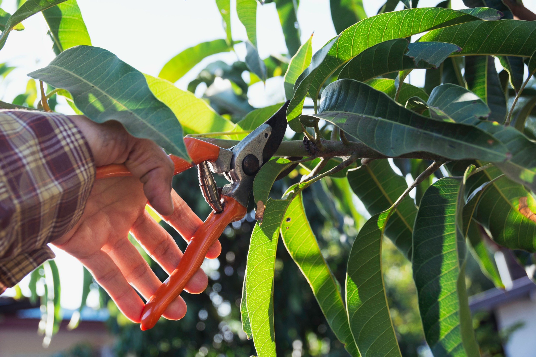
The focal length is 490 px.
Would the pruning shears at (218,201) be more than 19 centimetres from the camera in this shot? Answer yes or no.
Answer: Yes.
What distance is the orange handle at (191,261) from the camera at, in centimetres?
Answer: Around 37.3 centimetres.
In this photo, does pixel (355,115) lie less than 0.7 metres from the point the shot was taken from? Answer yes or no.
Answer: Yes.
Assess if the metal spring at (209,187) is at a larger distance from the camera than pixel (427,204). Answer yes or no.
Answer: Yes.
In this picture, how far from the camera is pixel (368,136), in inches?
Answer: Around 10.8 inches.
